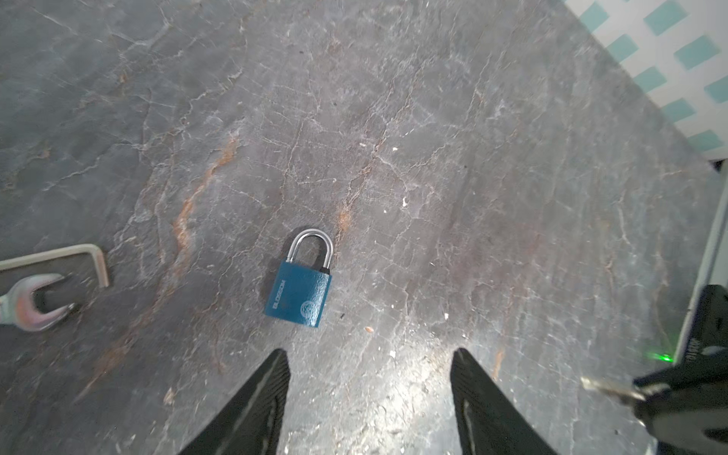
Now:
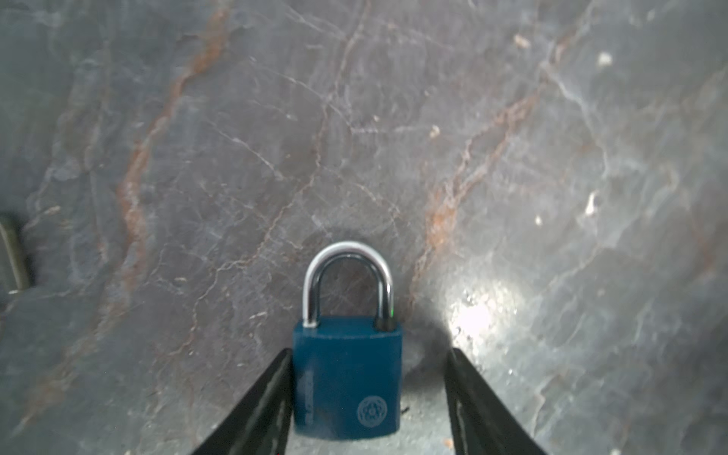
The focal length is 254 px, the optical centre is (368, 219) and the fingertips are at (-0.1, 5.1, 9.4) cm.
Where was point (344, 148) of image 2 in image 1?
[295, 191]
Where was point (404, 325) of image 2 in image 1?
[335, 269]
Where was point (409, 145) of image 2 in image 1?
[324, 187]
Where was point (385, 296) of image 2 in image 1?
[329, 252]
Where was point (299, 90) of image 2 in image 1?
[271, 168]
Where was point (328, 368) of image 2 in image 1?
[292, 280]
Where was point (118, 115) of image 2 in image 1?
[176, 187]
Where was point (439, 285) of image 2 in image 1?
[348, 246]
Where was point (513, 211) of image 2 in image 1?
[373, 209]
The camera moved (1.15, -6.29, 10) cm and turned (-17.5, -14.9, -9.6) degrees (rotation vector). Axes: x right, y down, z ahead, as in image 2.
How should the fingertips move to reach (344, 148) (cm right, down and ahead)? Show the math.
Same point in image 1: (295, 191)
Lens distortion: small
With the camera's turn undone = (295, 191) rotated by (17.5, 14.9, 9.6) degrees = (372, 103)
Disparity in y = 103 - 148 = -45 px
Pixels from centre = 103 - 219 = -116 px
Depth = (focal length · move down - pixels from centre · move ahead) / disparity = (254 · (-6.29) - (-116) · 10) / (-45) = (-1597.66 - (-1160)) / (-45) = -437.66 / (-45) = 9.7 cm
Right of the camera = (x - centre x) · depth / focal length = (344 - 368) · 9.7 / 254 = -0.9 cm
Down from the camera = (y - centre y) · depth / focal length = (148 - 219) · 9.7 / 254 = -2.7 cm
Offset = (right, down, depth) - fingertips = (-0.9, -2.7, 9.7) - (-0.1, 5.1, 9.4) = (-0.8, -7.8, 0.3) cm
Between the fingers? no
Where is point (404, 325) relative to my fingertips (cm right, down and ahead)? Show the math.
Same point in image 1: (335, 269)
Lens distortion: small
With the camera's turn undone = (335, 269) rotated by (17.5, 14.9, 9.6) degrees = (400, 190)
Disparity in y = 190 - 325 = -135 px
Pixels from centre = 190 - 219 = -29 px
Depth = (focal length · move down - pixels from centre · move ahead) / disparity = (254 · (-6.29) - (-29) · 10) / (-135) = (-1597.66 - (-290)) / (-135) = -1307.66 / (-135) = 9.7 cm
Right of the camera ≈ 1.4 cm
Down from the camera ≈ 3.8 cm
Offset = (right, down, depth) - fingertips = (1.4, 3.8, 9.7) - (-0.1, 5.1, 9.4) = (1.5, -1.3, 0.3) cm
Between the fingers? maybe
